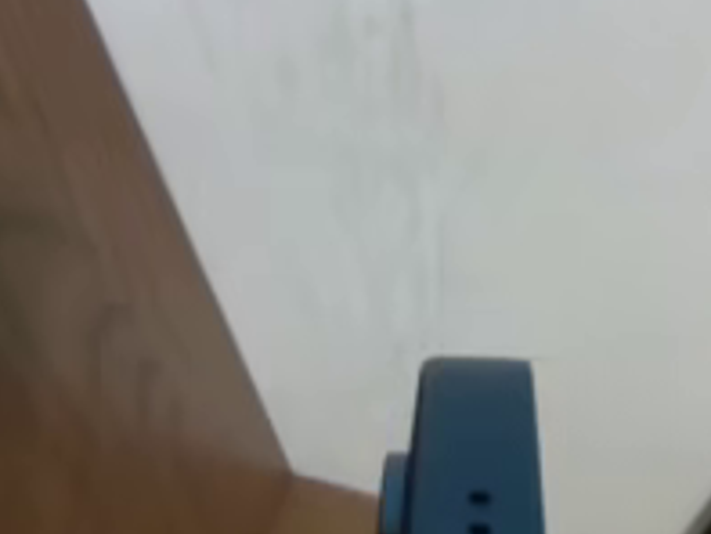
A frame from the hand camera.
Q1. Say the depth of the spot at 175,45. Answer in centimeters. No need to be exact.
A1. roughly 53 centimeters

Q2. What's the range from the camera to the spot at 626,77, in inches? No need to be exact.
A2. roughly 17 inches

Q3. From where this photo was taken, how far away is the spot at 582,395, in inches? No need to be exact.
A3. roughly 29 inches

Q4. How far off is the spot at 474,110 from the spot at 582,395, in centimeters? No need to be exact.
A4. roughly 30 centimeters

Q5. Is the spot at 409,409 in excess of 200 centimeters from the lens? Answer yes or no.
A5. no

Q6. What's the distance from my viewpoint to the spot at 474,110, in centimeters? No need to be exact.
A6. roughly 50 centimeters

